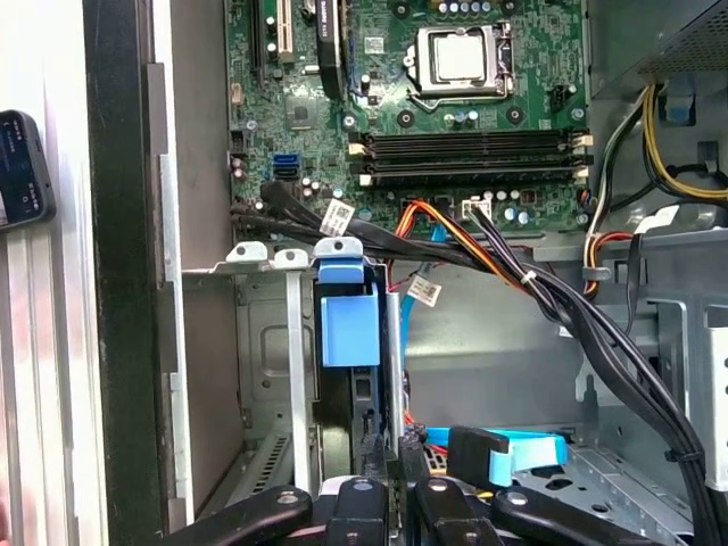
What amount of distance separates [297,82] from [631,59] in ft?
0.691

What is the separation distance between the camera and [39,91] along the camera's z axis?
0.318m

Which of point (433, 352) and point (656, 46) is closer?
point (656, 46)

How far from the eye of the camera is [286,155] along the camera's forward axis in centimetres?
29.8

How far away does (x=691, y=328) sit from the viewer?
21.7cm

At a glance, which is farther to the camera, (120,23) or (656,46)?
(656,46)

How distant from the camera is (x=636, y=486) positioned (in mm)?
252

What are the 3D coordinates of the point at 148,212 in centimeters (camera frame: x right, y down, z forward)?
(-7.2, -2.2, 14.9)

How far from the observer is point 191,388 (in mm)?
216

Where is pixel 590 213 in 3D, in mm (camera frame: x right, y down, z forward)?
(155, -44, 305)

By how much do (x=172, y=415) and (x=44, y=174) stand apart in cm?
25.2

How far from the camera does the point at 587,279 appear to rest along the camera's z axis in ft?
0.949

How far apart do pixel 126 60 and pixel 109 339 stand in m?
0.093

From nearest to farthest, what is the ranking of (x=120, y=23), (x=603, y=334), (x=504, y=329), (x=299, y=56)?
(x=120, y=23) < (x=603, y=334) < (x=299, y=56) < (x=504, y=329)

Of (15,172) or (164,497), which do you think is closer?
(164,497)

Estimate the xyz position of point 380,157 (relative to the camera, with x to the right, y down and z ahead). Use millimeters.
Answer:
(11, -79, 294)

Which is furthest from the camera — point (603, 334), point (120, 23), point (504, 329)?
point (504, 329)

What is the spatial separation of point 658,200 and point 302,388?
0.289m

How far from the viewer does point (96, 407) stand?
12.71 inches

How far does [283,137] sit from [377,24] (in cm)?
10.1

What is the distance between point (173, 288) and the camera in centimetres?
15.5

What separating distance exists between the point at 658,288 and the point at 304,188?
21.8 cm

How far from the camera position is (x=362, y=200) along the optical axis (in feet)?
0.999
